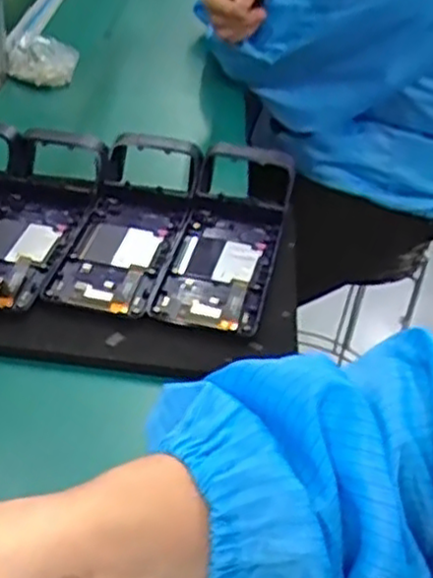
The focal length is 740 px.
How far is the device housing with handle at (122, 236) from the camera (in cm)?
59.9
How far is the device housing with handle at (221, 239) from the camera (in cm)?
58.4
